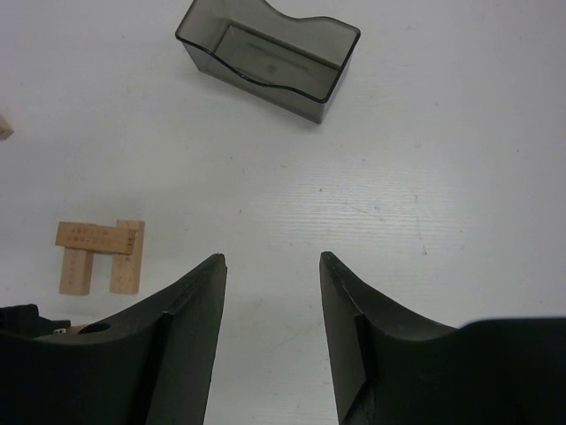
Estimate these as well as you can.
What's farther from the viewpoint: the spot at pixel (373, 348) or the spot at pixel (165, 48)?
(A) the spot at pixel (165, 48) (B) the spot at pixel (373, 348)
(A)

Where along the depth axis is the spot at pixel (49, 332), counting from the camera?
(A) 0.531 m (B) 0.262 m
(B)

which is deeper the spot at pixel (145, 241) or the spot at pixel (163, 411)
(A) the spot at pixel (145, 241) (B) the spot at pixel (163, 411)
(A)

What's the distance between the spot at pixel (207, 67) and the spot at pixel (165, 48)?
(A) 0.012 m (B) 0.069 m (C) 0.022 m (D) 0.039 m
(B)

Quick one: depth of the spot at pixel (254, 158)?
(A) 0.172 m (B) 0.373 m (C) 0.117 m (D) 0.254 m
(B)

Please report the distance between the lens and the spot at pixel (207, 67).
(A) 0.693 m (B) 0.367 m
(B)

